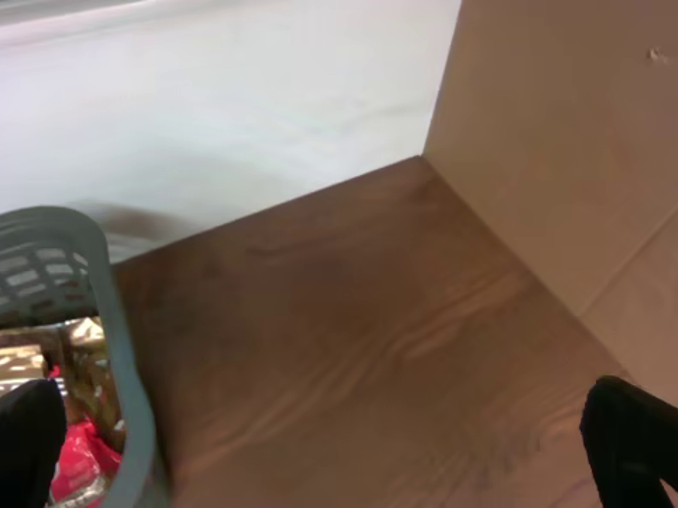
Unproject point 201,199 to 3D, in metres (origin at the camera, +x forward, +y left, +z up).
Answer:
(0.727, 0.220, 0.087)

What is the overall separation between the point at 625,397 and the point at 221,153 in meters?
0.662

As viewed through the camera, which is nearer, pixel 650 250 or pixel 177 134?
pixel 650 250

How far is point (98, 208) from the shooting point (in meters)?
0.646

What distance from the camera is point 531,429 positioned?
0.596 meters

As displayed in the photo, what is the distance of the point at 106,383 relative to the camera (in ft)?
1.410

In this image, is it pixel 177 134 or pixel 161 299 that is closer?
pixel 177 134

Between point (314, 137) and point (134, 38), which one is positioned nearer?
point (134, 38)

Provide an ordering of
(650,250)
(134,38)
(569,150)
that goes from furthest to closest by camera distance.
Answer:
1. (569,150)
2. (650,250)
3. (134,38)

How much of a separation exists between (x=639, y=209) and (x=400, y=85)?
396mm

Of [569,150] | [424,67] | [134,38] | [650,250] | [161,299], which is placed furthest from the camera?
[424,67]

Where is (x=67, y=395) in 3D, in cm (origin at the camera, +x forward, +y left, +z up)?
(42.0, 25.3, -13.2)

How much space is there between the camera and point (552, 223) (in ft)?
2.208

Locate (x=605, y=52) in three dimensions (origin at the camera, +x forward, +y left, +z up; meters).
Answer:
(0.516, -0.300, 0.227)

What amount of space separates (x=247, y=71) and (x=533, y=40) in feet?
1.228

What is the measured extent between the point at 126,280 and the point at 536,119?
2.130ft

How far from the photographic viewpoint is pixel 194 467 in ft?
1.806

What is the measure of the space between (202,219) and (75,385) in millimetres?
383

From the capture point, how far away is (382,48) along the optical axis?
67.6 centimetres

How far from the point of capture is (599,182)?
58.1 centimetres

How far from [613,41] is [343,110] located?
372 millimetres

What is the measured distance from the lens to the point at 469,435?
0.589 meters

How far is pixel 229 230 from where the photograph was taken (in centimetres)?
77.5
